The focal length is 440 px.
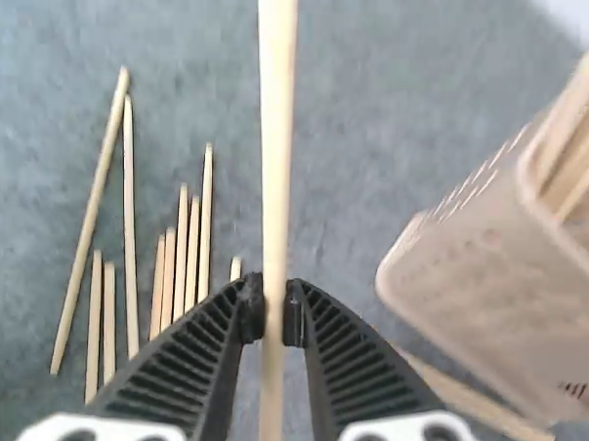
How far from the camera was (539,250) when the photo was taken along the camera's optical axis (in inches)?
5.76

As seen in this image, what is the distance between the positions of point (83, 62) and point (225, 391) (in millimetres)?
285

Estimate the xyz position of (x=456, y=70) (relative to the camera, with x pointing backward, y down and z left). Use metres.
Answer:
(-0.341, -0.117, -0.127)

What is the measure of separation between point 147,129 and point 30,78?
8.4cm

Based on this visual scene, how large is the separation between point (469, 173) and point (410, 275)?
11.7cm

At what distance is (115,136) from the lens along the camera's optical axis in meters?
0.292

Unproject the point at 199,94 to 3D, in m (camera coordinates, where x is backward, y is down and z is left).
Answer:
(-0.309, -0.088, 0.066)

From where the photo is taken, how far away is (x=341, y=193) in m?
0.300

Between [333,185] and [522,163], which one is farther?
[333,185]

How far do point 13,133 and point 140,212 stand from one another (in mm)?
97

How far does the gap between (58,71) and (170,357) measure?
27.9cm

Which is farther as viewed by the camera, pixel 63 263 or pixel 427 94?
pixel 427 94

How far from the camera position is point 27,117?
29.1cm

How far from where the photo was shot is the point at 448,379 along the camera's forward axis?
271 mm

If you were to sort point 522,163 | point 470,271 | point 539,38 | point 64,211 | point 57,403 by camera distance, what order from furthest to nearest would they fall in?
point 539,38 → point 64,211 → point 57,403 → point 470,271 → point 522,163

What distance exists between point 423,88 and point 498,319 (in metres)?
0.194

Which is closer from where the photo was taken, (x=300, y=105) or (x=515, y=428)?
(x=515, y=428)

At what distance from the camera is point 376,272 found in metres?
0.286

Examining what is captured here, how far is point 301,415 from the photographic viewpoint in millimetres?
256

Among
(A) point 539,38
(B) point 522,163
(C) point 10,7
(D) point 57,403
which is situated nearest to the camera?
(B) point 522,163

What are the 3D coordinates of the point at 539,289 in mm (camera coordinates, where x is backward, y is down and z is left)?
(-164, 26, -92)

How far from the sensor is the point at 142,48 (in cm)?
31.3

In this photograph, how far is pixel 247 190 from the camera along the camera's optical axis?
29.3 cm
